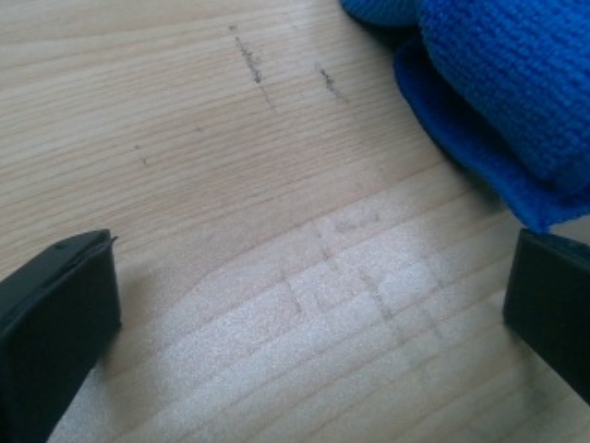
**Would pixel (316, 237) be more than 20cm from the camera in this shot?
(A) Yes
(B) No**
(B) No

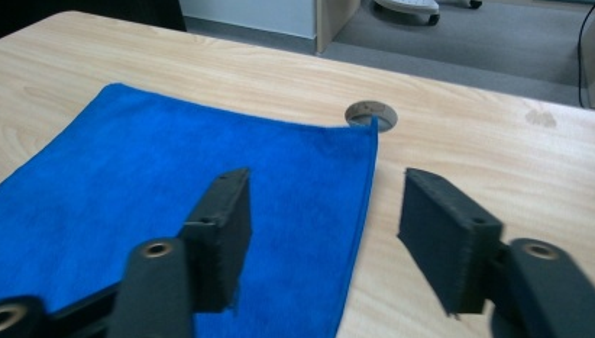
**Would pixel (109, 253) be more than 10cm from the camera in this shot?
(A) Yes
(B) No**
(A) Yes

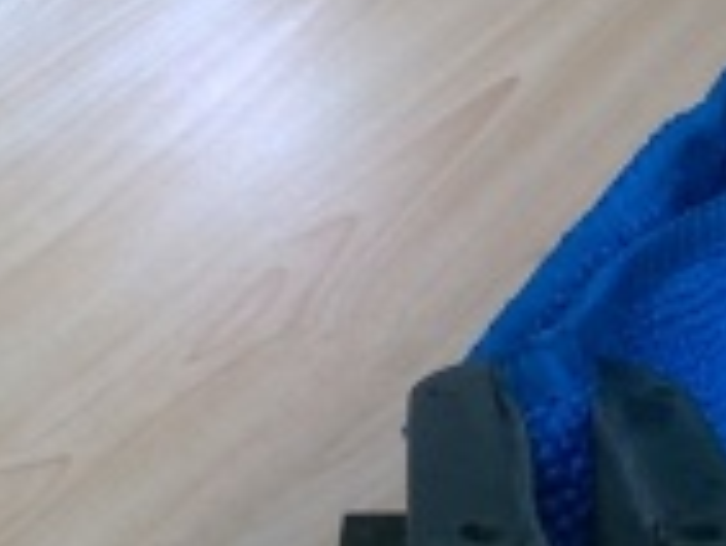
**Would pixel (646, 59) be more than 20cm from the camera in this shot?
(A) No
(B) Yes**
(B) Yes

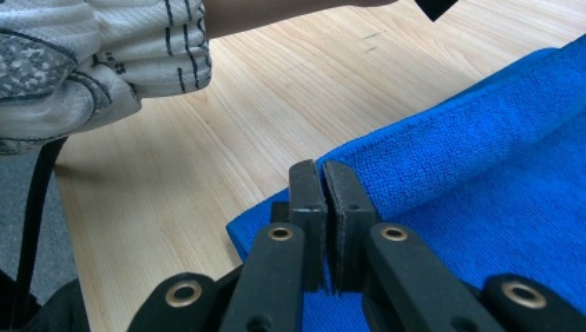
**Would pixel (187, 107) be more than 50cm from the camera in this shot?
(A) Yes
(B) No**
(B) No

